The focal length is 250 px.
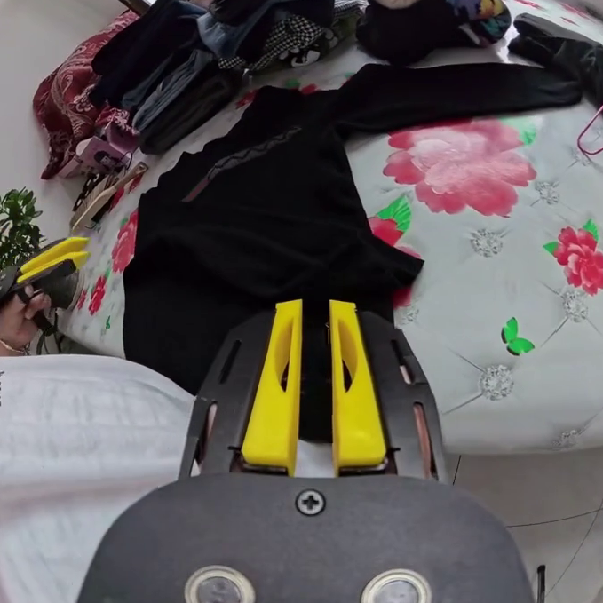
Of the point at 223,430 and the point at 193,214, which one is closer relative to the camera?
the point at 223,430

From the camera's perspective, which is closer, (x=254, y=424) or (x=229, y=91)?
(x=254, y=424)

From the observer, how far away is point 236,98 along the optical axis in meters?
0.53

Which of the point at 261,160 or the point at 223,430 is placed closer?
the point at 223,430

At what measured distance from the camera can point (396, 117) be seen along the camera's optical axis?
0.29m

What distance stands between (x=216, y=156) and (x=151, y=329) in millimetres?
355

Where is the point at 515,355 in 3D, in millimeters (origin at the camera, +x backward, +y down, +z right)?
(-172, 47, 194)

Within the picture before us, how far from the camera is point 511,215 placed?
0.661 feet

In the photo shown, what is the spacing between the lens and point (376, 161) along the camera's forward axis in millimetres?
291

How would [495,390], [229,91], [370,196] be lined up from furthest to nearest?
1. [229,91]
2. [370,196]
3. [495,390]

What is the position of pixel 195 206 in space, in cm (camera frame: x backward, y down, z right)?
(-42.0, -17.7, -19.5)

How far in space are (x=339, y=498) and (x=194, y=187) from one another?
534mm

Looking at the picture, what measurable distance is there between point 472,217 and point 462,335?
12.9cm

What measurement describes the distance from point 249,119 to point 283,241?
1.037ft

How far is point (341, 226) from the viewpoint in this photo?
0.28 metres

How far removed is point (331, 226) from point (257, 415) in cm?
25.1

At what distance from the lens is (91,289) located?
2.035 feet

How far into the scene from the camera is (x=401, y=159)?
27.6 centimetres

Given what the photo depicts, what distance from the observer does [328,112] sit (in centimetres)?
32.9

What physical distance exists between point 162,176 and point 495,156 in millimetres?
671

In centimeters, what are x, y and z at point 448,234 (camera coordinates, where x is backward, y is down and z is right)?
(-23.1, -7.1, 15.4)

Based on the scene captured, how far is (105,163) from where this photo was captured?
78.5cm

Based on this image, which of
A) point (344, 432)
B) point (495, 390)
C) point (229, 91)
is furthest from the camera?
point (229, 91)
